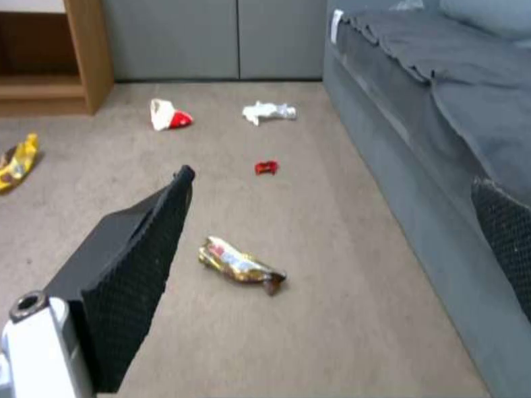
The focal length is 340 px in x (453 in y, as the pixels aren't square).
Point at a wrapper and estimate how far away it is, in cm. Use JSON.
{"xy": [240, 265], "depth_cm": 68.0}
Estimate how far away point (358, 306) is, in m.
0.643
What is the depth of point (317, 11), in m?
1.509
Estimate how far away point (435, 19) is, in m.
1.149
